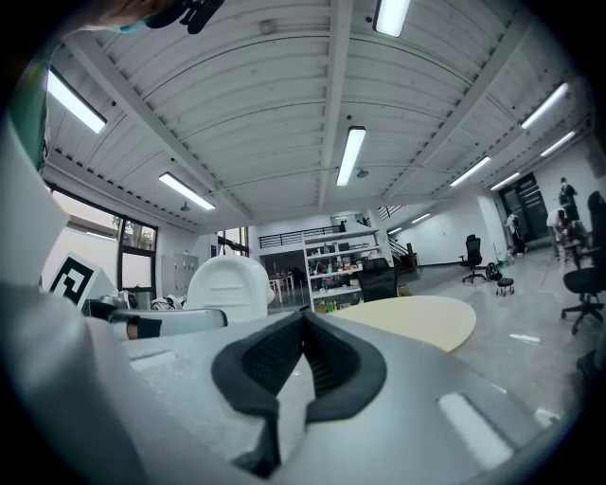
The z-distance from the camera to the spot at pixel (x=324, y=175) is 234.5cm.
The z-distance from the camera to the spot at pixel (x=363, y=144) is 190.7cm.
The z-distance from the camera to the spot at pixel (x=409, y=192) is 361.3cm.
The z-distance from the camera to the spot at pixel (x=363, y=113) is 136.1cm.
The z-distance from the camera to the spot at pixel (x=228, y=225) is 372.4cm.
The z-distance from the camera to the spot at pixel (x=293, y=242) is 493.5cm.
